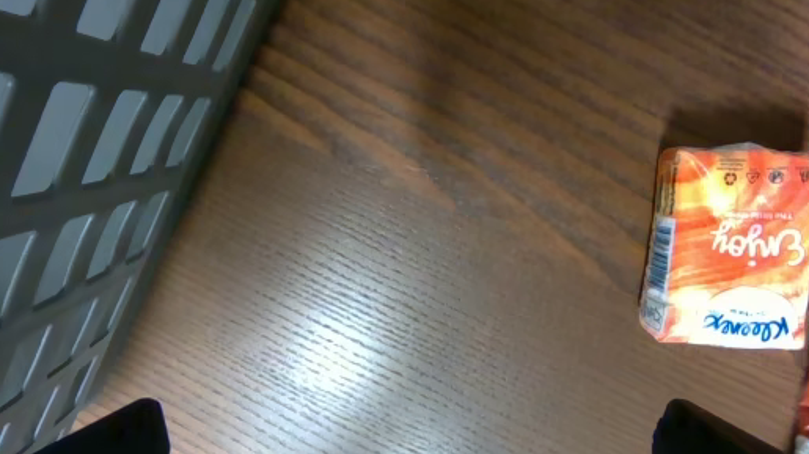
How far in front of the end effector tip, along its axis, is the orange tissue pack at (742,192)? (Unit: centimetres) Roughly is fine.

10 cm

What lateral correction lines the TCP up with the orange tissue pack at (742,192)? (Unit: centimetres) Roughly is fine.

Right 12 cm

